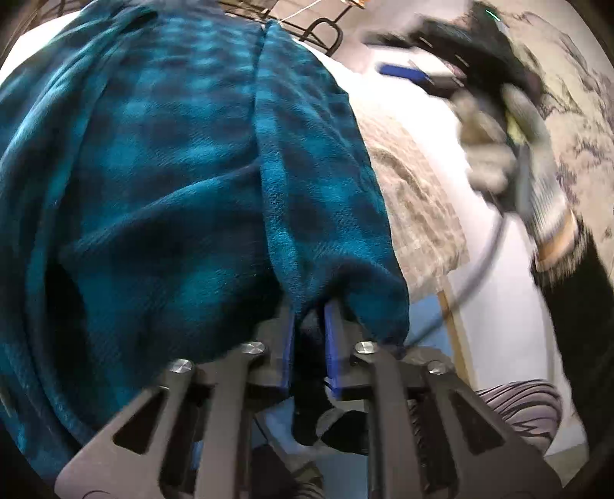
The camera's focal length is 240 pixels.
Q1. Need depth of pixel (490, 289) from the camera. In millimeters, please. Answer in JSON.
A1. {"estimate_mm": 857}

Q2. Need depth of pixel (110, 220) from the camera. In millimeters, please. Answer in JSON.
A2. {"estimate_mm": 94}

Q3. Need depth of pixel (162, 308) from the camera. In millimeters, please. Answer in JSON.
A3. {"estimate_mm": 99}

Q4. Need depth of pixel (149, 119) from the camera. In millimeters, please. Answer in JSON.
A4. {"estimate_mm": 131}

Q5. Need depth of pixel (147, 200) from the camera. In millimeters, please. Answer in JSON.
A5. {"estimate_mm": 111}

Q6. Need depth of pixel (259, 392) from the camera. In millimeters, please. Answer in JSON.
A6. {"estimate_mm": 66}

